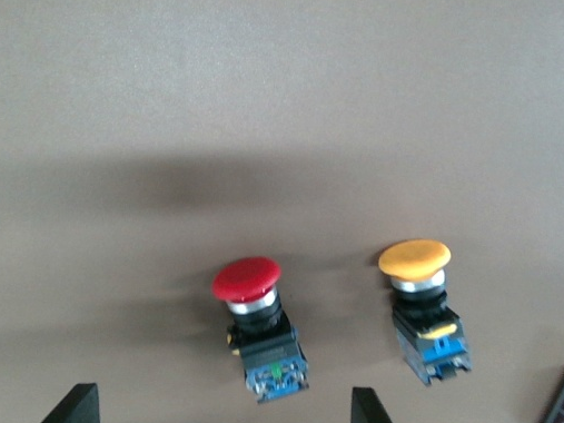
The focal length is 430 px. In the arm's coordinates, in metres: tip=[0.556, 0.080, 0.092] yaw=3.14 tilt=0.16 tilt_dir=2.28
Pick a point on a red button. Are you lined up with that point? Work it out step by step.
Red button: at (257, 321)
Where the gripper would land: (220, 302)
Gap right in the picture ≈ 0.020 m
Gap up in the picture ≈ -0.001 m
Picture right, in the arm's axes = (cos(yaw), sin(yaw)) = (cos(3.14), sin(3.14)) = (-1.000, 0.002)
Picture up, in the arm's axes = (-sin(yaw), cos(yaw)) = (-0.002, -1.000)
Move = gap right × picture right + gap up × picture up = 0.020 × (-1.000, 0.002) + (-0.001) × (-0.002, -1.000) = (-0.020, 0.001) m
New position = tip + move = (0.556, 0.080) + (-0.020, 0.001) = (0.536, 0.081) m
Length of the move = √((-0.020)² + 0.001²) = 0.02002 m
Lined up (within 0.02 m)? 0.02002 ≥ 0.02, so no
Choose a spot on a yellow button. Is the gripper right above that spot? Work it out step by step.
Yellow button: at (422, 310)
Where the gripper would land: (220, 302)
Gap right in the picture ≈ 0.114 m
Gap up in the picture ≈ -0.001 m
Picture right, in the arm's axes = (cos(yaw), sin(yaw)) = (cos(3.14), sin(3.14)) = (-1.000, 0.002)
Picture up, in the arm's axes = (-sin(yaw), cos(yaw)) = (-0.002, -1.000)
Move = gap right × picture right + gap up × picture up = 0.114 × (-1.000, 0.002) + (-0.001) × (-0.002, -1.000) = (-0.114, 0.001) m
New position = tip + move = (0.556, 0.080) + (-0.114, 0.001) = (0.442, 0.081) m
Length of the move = √((-0.114)² + 0.001²) = 0.114 m
Lined up (within 0.02 m)? 0.114 ≥ 0.02, so no
